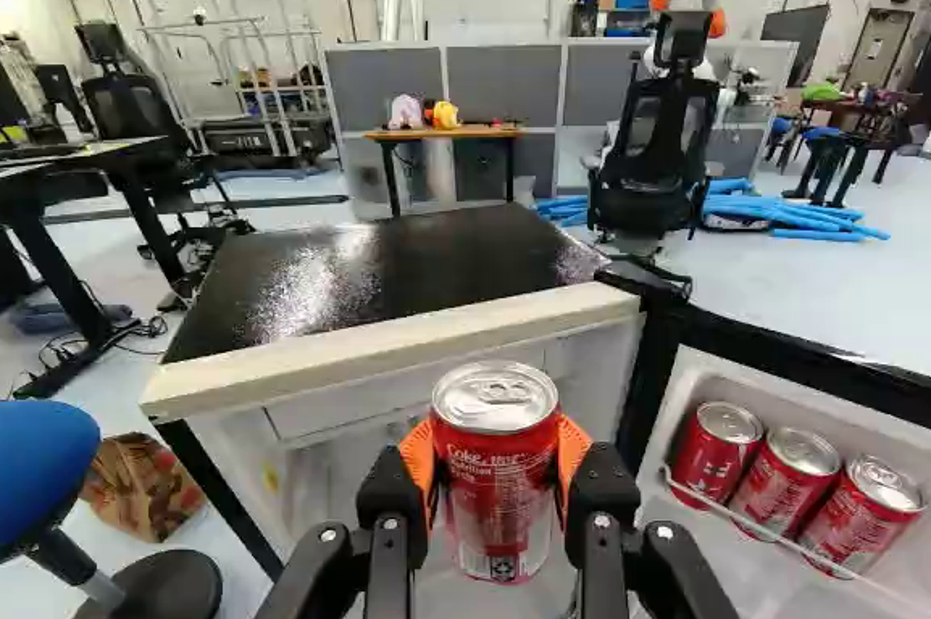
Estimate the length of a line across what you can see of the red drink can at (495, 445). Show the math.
Real size ≈ 11.2 cm
Opposite edges: (495, 361), (495, 581)
Size in the image = 581 - 361 = 220 px
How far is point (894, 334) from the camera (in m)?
1.787
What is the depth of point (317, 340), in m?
0.331
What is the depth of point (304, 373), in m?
0.300
